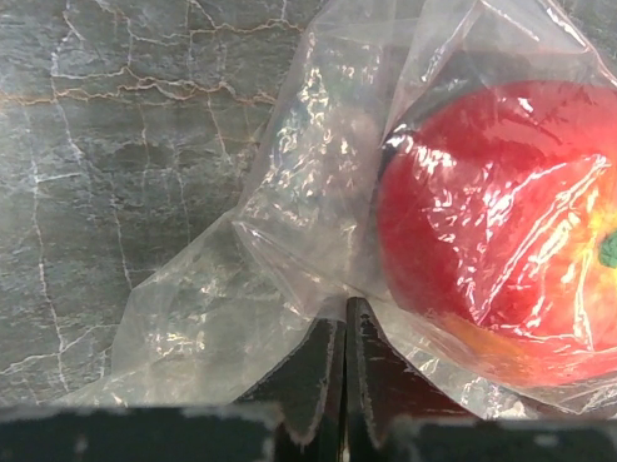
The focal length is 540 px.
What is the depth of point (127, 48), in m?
0.124
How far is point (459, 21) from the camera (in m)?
0.156
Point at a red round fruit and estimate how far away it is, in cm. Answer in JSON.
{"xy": [542, 202], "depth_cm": 10.7}
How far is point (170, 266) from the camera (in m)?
0.143
